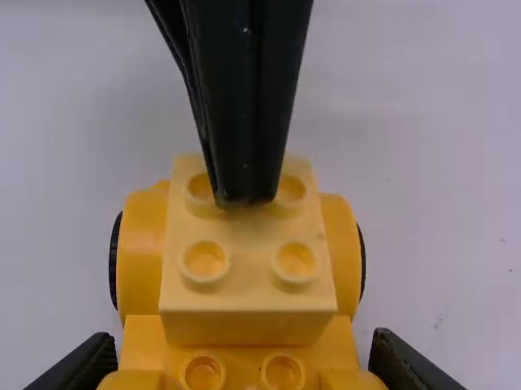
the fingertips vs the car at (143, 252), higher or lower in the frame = lower
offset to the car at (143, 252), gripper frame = 0.9 inches to the left, then 1.0 inches up, then 0.2 inches forward
